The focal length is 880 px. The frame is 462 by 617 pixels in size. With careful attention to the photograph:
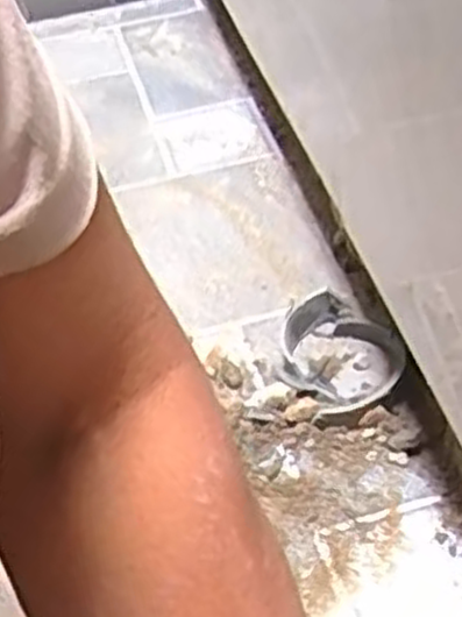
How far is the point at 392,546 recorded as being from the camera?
511 mm

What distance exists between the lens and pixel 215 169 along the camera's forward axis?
2.682 ft

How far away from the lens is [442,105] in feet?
1.223

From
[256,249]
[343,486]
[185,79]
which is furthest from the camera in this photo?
[185,79]

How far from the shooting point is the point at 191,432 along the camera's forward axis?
0.268 metres

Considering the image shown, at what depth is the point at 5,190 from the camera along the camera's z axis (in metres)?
0.210

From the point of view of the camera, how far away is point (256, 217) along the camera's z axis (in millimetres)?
759

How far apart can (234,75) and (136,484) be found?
73.4 cm

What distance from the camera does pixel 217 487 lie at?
270 mm

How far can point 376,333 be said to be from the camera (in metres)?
0.630

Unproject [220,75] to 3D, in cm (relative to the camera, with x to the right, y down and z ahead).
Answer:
(-0.9, -23.3, 94.3)

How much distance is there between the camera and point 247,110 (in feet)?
2.870

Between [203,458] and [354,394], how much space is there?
34.2 centimetres

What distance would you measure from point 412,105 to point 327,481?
247 millimetres

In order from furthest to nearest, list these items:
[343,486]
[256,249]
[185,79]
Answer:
[185,79] → [256,249] → [343,486]

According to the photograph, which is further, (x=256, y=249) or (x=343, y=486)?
(x=256, y=249)

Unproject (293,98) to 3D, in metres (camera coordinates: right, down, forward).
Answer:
(0.047, -0.149, 0.663)

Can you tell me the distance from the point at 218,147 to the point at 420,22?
18.54 inches

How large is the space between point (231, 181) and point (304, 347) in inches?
8.34

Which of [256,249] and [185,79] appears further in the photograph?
[185,79]

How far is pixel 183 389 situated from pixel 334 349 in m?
0.372

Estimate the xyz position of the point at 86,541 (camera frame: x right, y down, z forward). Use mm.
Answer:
(-45, 73, 271)
